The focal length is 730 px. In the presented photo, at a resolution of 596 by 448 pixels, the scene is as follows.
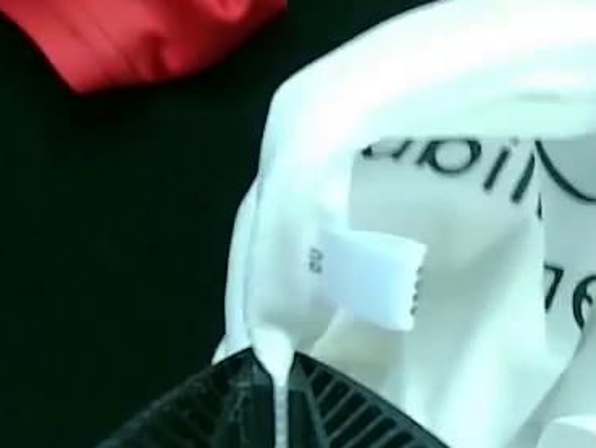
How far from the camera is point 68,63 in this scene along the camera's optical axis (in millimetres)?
229

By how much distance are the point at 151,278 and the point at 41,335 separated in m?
0.04

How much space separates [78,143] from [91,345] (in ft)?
0.22

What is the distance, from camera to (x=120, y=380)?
23.4 centimetres

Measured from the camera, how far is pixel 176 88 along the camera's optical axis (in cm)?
23.9

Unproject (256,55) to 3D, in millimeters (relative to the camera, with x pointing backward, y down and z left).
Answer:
(-232, -53, 13)

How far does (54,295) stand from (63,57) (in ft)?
0.25

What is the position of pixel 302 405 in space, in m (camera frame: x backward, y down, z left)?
(-0.116, 0.029, -0.001)

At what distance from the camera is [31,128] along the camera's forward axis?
0.835ft

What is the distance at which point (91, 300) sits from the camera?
0.794 feet

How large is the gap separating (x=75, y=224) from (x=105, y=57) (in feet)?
0.18

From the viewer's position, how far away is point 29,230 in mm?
250

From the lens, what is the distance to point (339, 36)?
22.4 cm

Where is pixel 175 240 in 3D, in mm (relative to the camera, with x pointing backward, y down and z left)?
(-236, 5, 39)

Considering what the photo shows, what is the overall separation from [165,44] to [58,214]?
0.221 feet

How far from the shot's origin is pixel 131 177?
9.54 inches

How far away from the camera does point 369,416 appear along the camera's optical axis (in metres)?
0.11
